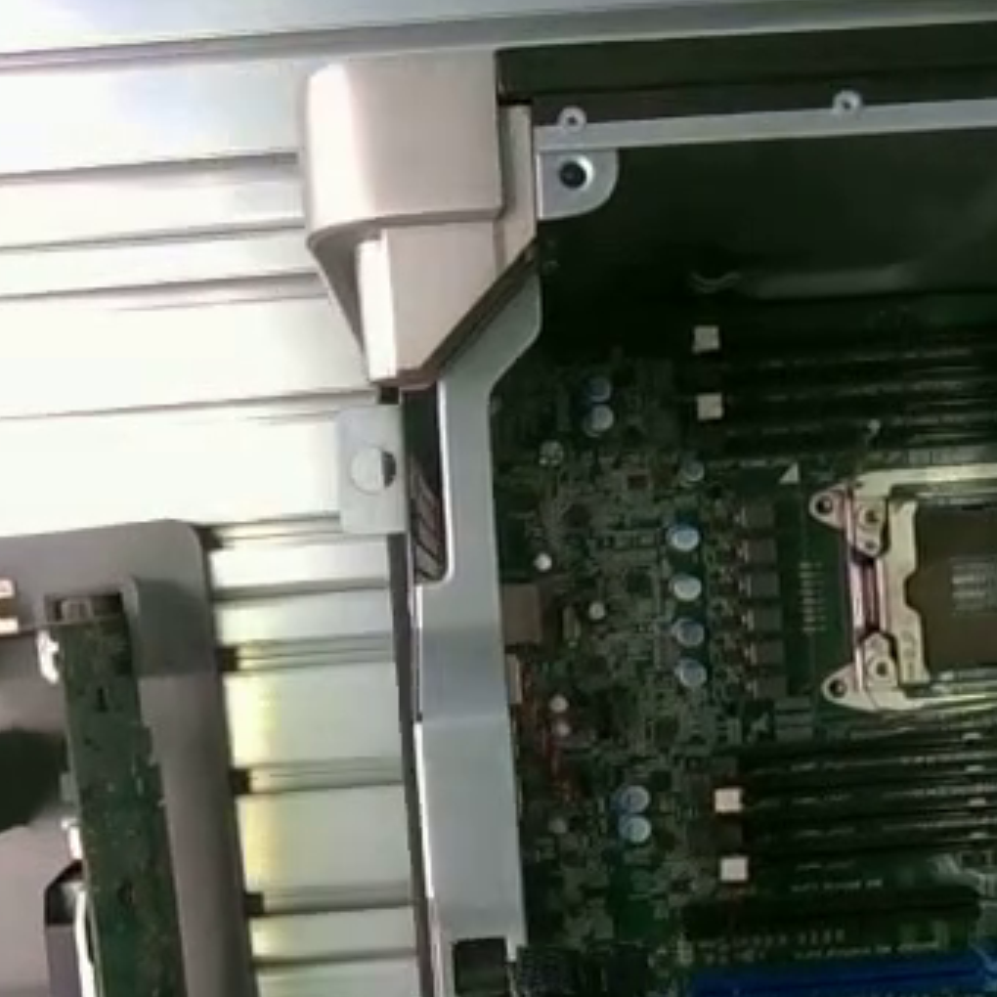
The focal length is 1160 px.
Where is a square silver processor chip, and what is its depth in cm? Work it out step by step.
Position in the image: (980, 564)
Endpoints: (971, 464), (987, 707)
Size in the image = sqrt((987 - 971)**2 + (707 - 464)**2) = 244 px
True size ~ 7.5 cm
Depth = focal length * true size / size in the image = 1160 * 7.5 / 244 = 35.7 cm
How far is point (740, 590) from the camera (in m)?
0.353
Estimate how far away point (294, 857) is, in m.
0.371
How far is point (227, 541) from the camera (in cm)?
37.4
